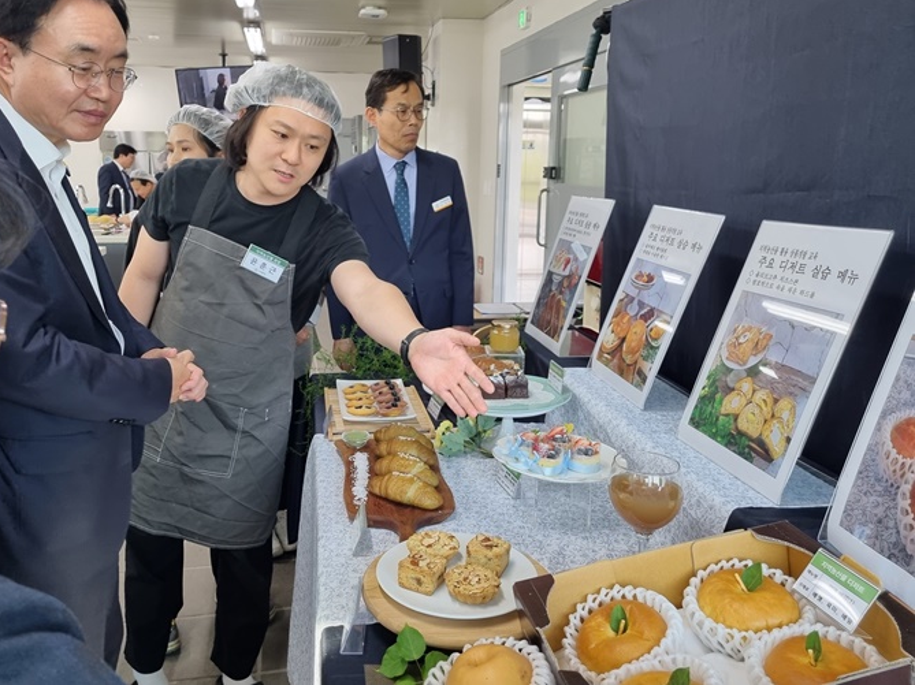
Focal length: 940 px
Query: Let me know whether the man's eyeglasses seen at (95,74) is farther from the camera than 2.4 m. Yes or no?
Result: no
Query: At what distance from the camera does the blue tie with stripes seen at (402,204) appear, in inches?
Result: 109.2
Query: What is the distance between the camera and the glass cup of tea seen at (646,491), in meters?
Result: 1.191
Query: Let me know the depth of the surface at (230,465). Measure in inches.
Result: 69.8
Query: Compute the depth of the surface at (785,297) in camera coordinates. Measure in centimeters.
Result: 125.3
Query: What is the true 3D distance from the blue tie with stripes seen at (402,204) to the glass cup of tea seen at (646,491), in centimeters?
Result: 170.2
